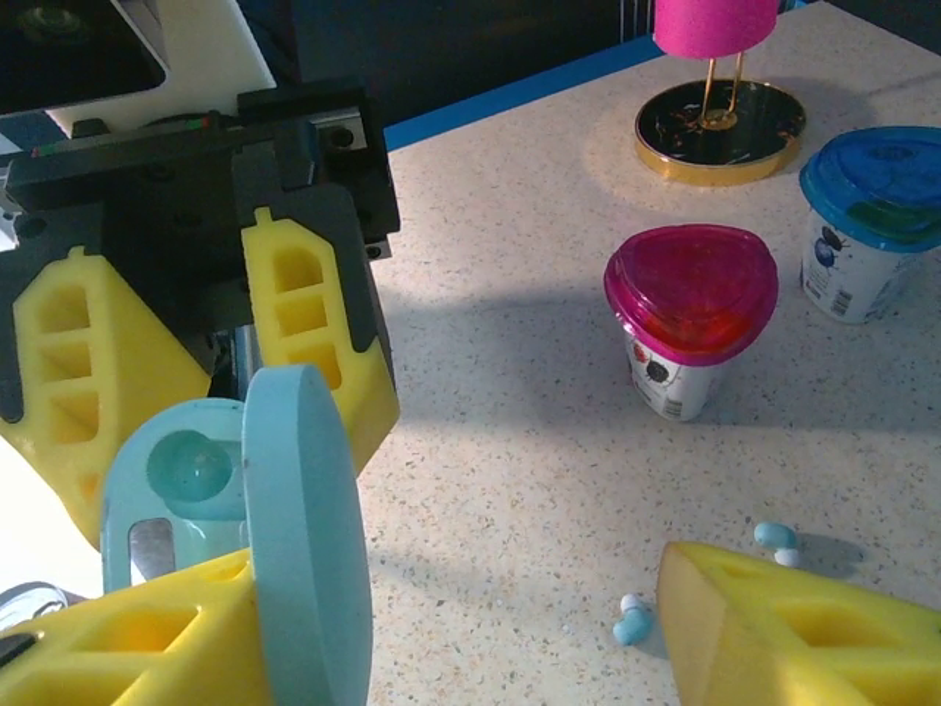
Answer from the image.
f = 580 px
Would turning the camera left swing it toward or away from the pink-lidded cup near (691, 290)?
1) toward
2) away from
2) away from
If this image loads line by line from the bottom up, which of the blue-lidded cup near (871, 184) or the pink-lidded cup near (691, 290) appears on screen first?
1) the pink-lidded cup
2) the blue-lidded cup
1) the pink-lidded cup
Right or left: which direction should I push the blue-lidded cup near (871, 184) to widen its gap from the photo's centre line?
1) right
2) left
1) right
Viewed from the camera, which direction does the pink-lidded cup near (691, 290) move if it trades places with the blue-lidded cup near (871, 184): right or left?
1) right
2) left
1) right
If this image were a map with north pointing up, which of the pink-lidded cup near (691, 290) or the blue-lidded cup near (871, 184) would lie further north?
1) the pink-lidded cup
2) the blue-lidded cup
2) the blue-lidded cup
